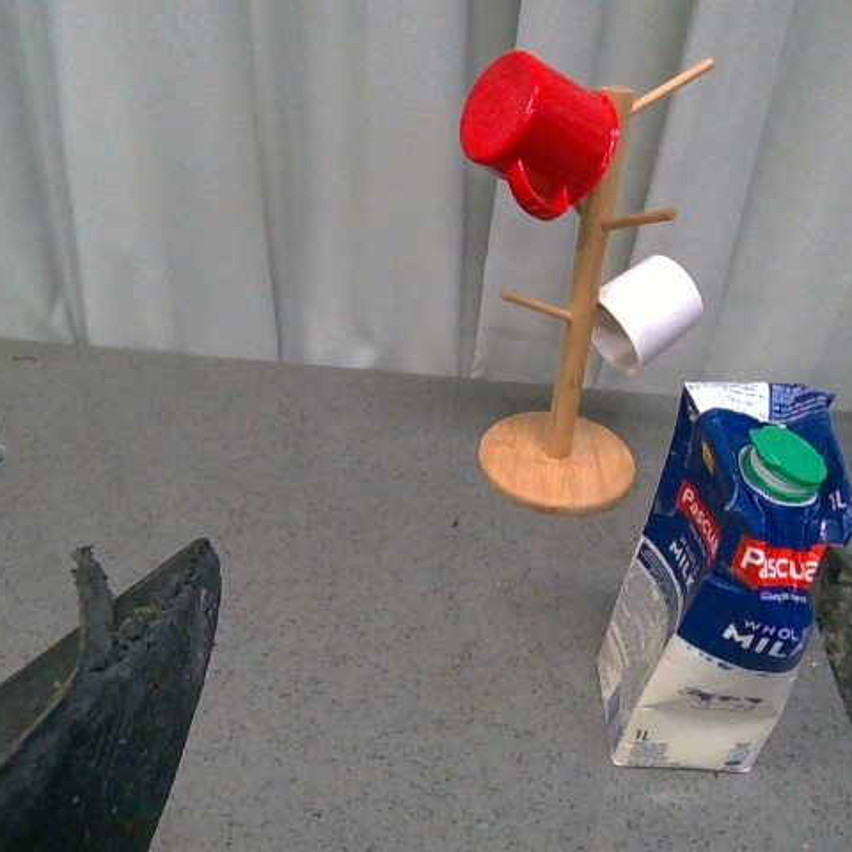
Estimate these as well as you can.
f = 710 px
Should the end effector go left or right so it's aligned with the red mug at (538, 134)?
Right.

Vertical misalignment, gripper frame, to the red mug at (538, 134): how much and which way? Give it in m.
0.016 meters up.

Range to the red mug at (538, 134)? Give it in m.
0.399 meters.

